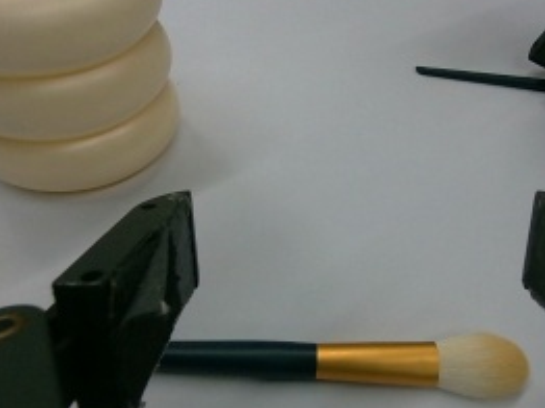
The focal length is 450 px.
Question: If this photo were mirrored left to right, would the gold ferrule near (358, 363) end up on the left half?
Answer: yes

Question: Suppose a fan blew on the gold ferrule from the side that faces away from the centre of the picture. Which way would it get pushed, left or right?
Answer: left

